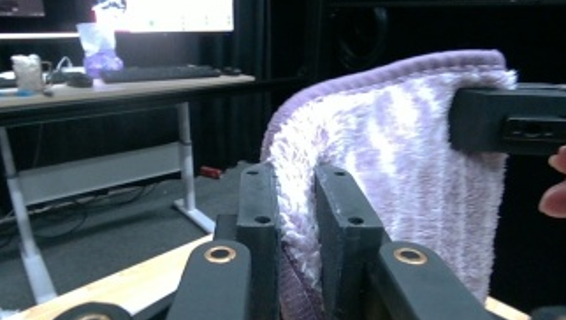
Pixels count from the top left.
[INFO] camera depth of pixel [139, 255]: 5.2 ft.
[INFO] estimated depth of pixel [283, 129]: 0.4 ft.
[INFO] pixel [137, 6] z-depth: 4.9 ft.
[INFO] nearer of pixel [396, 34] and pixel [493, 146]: Pixel [493, 146].
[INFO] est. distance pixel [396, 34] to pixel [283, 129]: 4.6 ft.
